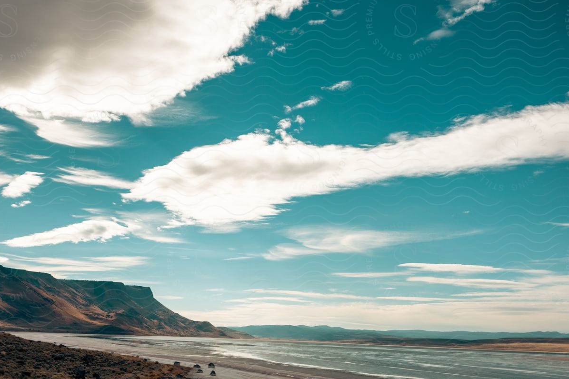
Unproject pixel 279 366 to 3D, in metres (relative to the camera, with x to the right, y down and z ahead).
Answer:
(-0.82, 25.63, 63.57)

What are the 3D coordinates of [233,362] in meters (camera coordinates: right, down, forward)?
(-8.03, 26.75, 67.38)

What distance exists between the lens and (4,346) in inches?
1578

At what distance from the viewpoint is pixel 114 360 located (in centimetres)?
4852

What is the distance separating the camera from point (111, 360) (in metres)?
48.6

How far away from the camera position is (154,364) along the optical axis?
169 ft

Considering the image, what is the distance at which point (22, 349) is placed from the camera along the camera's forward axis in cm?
4124

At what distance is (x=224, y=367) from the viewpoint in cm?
5791

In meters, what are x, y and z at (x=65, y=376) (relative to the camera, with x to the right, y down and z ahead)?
(-13.13, 11.28, 25.61)

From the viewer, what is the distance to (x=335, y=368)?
2460 inches

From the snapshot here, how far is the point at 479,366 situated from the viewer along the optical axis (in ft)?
261

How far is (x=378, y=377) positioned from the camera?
171ft
